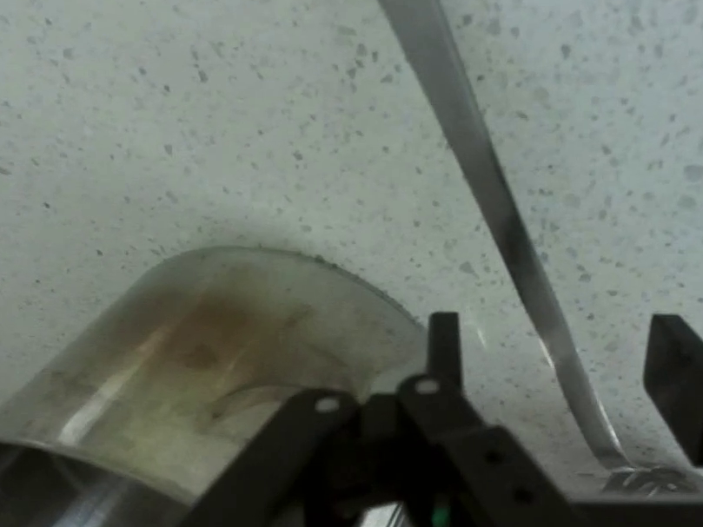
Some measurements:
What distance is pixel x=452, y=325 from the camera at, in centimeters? 15.3 centimeters
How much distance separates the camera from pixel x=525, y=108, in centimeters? 17.1 centimeters
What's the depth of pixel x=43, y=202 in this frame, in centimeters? 28.8 centimeters
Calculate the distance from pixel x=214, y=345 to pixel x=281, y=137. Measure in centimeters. 7.0 centimeters
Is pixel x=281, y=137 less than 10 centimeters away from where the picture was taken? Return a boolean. false
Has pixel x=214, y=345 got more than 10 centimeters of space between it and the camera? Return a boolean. true
